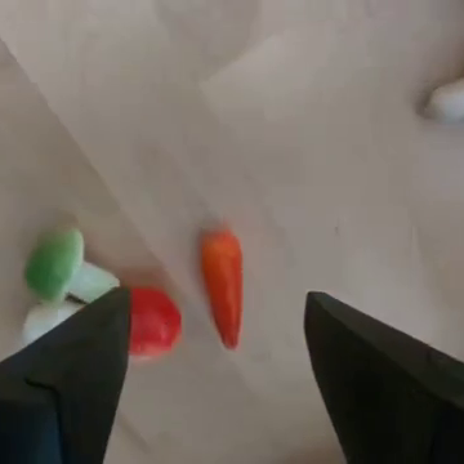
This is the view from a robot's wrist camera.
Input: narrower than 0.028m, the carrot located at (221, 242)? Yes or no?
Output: Yes
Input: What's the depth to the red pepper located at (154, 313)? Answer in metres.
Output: 0.16
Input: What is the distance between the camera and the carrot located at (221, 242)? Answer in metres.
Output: 0.16
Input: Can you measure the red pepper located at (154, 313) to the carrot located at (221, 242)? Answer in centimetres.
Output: 4
